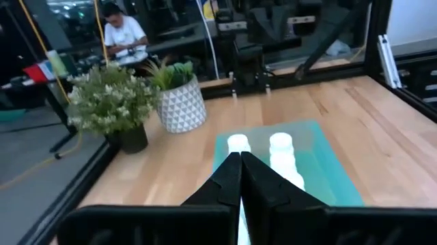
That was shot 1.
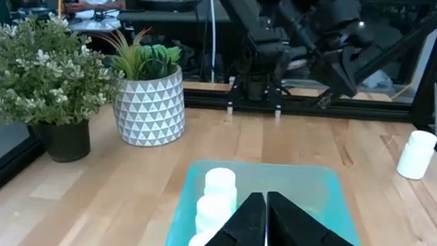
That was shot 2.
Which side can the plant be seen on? left
